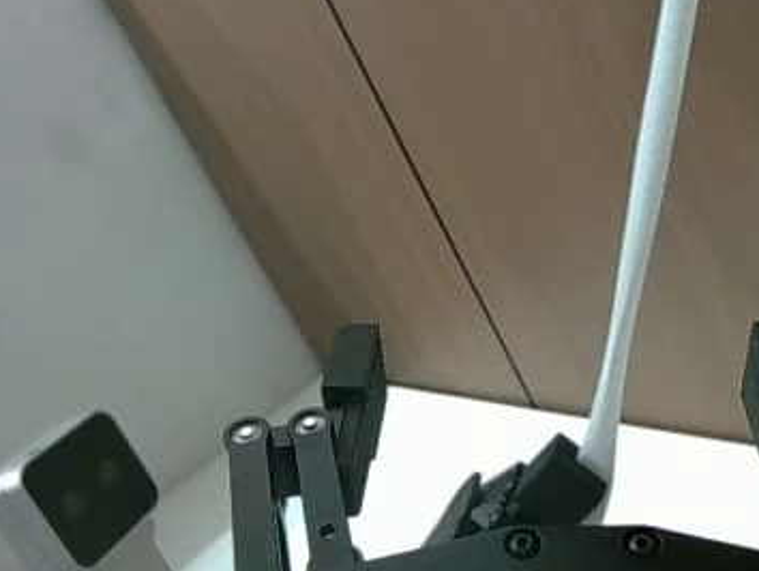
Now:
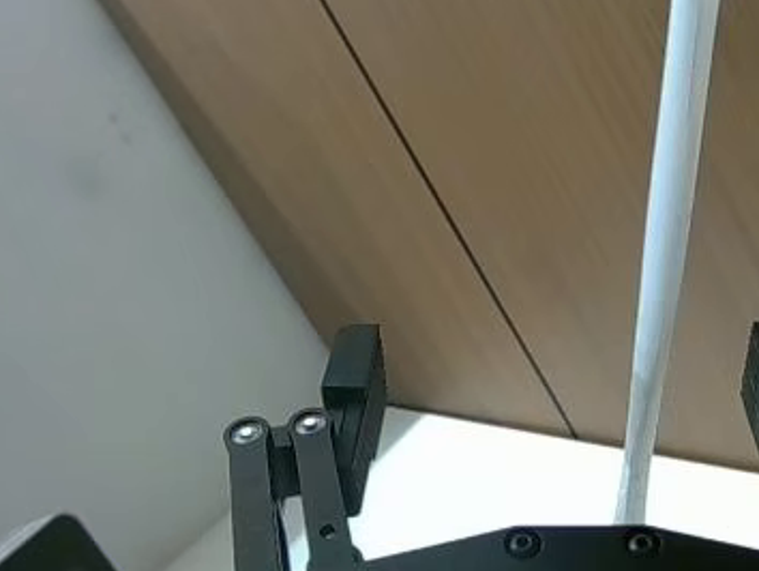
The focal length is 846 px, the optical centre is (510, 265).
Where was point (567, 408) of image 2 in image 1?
[527, 379]
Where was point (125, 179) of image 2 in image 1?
[105, 148]
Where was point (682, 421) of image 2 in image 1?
[639, 390]
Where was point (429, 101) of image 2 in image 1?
[418, 84]
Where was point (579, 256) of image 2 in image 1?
[550, 233]
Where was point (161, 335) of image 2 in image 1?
[133, 303]
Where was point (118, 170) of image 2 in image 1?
[100, 139]
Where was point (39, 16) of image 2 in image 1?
out of view
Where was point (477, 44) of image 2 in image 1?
[467, 31]
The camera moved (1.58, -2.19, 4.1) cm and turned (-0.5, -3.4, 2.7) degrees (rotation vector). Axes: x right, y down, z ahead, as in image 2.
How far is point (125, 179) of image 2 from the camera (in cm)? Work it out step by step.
Same point in image 1: (105, 148)
Lens distortion: small
Without the rotation = (105, 148) rotated by (0.5, 3.4, -2.7) degrees = (160, 161)
Shift in x = 160 - 125 = 35 px
Pixels from centre = 160 - 510 = -350 px
Depth = (focal length * move right - pixels from centre * move ahead) / shift = (846 * 1.58 - (-350) * 4.1) / 35 = (1336.68 - (-1435)) / 35 = 2771.68 / 35 = 79.2 cm
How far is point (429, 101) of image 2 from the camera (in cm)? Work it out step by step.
Same point in image 1: (418, 84)
Lens distortion: small
Without the rotation = (418, 84) rotated by (0.5, 3.4, -2.7) degrees = (460, 81)
Shift in x = 460 - 429 = 31 px
Pixels from centre = 460 - 510 = -50 px
Depth = (focal length * move right - pixels from centre * move ahead) / shift = (846 * 1.58 - (-50) * 4.1) / 31 = (1336.68 - (-205)) / 31 = 1541.68 / 31 = 49.7 cm
